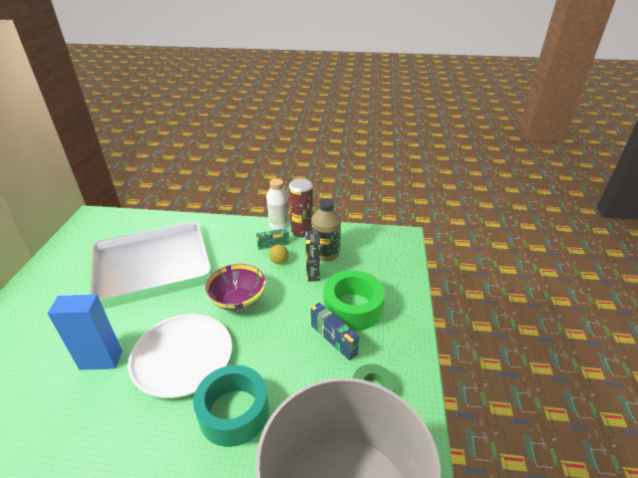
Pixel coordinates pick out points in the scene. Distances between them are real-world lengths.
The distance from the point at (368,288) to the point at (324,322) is 13.0 centimeters.
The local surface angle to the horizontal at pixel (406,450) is 86°.
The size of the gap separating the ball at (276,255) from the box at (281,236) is 3.2 centimeters.
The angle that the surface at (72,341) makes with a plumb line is 0°.
